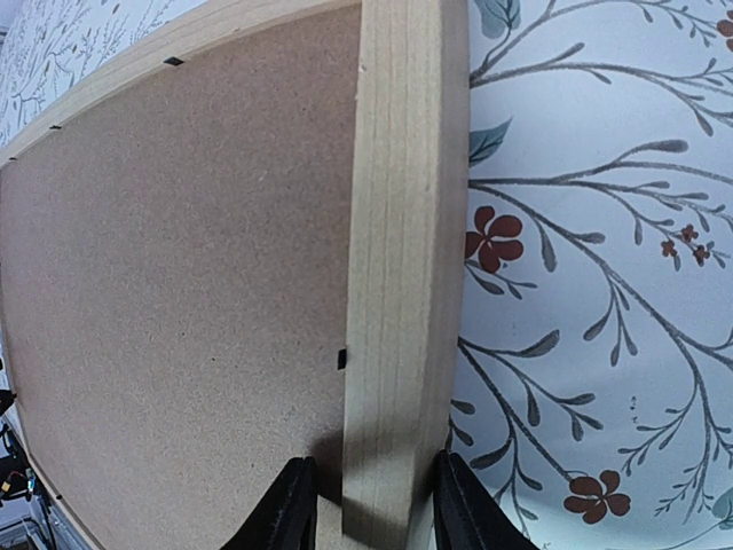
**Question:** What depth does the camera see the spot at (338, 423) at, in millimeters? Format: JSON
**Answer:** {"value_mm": 98}

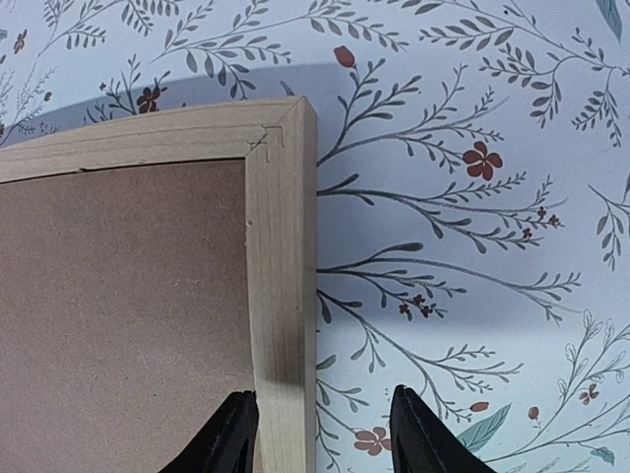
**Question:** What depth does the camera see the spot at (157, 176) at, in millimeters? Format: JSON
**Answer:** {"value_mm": 108}

